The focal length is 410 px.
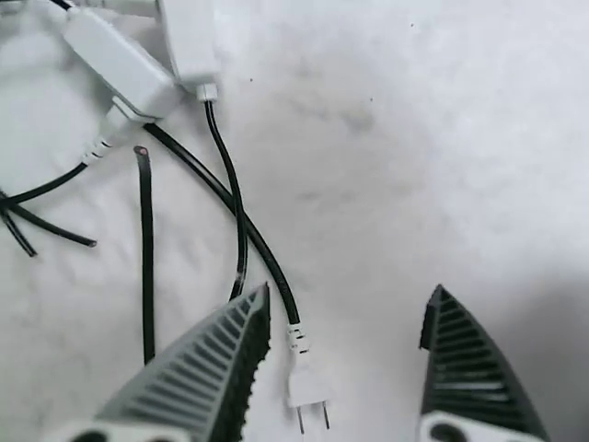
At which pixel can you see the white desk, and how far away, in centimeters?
(442, 138), 20.7 centimeters

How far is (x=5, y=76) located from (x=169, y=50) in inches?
3.94

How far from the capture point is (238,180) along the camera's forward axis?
21.2cm

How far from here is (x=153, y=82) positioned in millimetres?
181

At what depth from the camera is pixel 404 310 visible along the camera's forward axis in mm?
208

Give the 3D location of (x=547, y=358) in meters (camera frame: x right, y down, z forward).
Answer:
(0.123, 0.067, 0.204)

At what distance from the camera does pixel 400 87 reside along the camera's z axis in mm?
207

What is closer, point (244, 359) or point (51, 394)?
point (244, 359)

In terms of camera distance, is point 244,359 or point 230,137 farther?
point 230,137

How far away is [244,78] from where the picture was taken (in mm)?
211

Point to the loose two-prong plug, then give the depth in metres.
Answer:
(308,381), 0.210 metres

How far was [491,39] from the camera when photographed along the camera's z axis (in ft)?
0.671

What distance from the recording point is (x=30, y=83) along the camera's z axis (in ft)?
0.712

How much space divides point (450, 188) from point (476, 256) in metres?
0.036

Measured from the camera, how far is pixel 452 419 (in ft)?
0.244

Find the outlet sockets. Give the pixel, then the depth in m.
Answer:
(139,55), 0.178 m

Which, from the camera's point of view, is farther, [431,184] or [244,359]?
[431,184]

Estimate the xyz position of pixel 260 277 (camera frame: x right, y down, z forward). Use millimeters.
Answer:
(-18, 29, 211)

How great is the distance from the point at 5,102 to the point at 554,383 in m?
0.313

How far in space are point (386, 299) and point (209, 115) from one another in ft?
0.416
